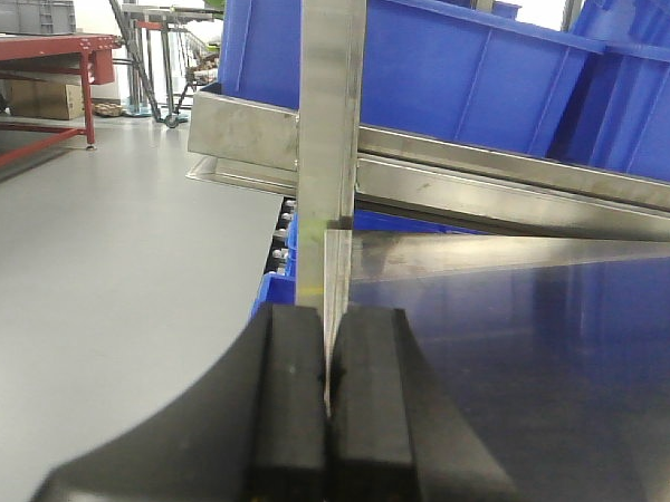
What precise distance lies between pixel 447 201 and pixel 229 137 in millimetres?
249

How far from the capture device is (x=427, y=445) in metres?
0.077

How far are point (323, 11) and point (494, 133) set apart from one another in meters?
0.308

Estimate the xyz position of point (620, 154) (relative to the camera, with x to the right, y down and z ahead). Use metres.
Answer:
(0.337, -0.115, 0.666)

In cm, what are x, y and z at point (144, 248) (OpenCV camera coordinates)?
(-76.1, -1.1, 219.6)

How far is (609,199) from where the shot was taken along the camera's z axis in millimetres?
645

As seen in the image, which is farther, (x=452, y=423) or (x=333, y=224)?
(x=333, y=224)

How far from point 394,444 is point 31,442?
1383 mm

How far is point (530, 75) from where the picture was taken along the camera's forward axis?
2.249 ft

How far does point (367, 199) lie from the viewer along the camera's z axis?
613 mm

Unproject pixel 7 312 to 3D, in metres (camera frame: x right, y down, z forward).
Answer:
(-1.012, 0.191, 1.699)

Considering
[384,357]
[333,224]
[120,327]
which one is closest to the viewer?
[384,357]

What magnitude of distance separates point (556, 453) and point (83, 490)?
28.1 centimetres

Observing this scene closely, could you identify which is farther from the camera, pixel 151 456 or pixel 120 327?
pixel 120 327

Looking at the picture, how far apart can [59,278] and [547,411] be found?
6.377ft

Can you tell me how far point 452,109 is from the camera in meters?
0.699

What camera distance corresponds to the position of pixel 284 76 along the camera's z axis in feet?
2.153

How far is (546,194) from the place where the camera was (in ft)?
2.000

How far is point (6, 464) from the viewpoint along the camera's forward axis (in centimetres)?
117.6

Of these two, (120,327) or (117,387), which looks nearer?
(117,387)

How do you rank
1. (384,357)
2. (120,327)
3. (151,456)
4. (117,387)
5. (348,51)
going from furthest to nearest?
1. (120,327)
2. (117,387)
3. (348,51)
4. (384,357)
5. (151,456)

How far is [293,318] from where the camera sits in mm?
112

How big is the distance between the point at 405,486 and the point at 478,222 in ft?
1.878
